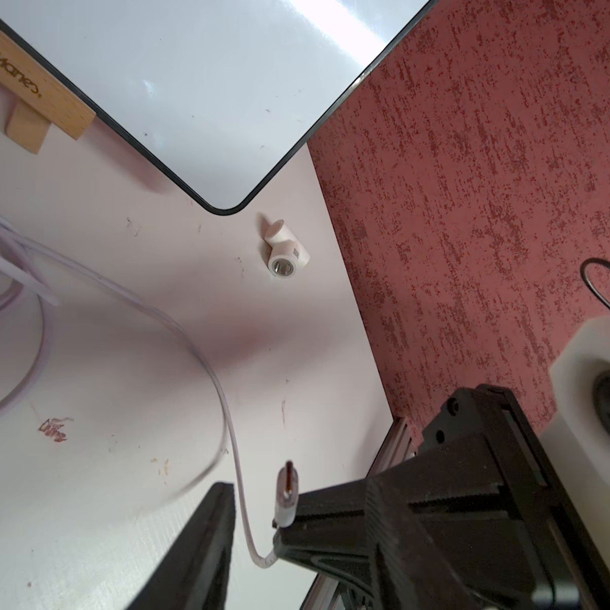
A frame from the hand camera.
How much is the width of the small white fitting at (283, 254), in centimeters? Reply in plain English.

The true width of the small white fitting at (283, 254) is 5.0 centimeters.

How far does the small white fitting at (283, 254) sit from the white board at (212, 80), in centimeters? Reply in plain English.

The straight-line distance between the white board at (212, 80) and the small white fitting at (283, 254) is 22.1 centimeters.

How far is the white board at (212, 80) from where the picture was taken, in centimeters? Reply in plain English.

The camera is separated from the white board at (212, 80) by 23.9 centimeters.

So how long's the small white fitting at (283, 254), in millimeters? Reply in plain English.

The physical length of the small white fitting at (283, 254) comes to roughly 71 millimeters.

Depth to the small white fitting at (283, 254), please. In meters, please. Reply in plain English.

In camera coordinates, the small white fitting at (283, 254) has a depth of 0.438 meters.

